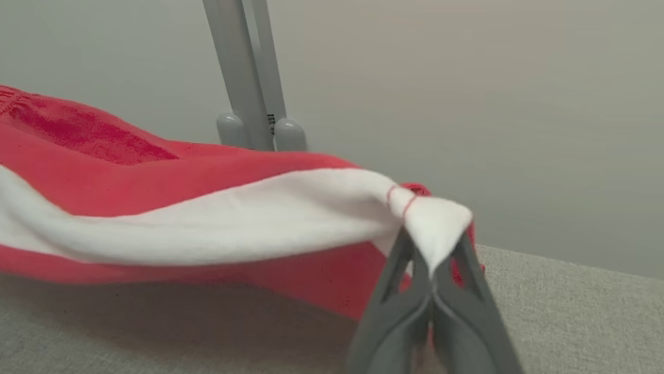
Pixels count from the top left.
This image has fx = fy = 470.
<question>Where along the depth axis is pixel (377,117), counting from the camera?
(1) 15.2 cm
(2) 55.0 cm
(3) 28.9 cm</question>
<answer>2</answer>
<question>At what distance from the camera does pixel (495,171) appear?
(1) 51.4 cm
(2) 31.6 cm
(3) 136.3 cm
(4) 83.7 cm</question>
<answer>1</answer>
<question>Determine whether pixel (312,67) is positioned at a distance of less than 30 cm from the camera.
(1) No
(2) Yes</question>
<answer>1</answer>
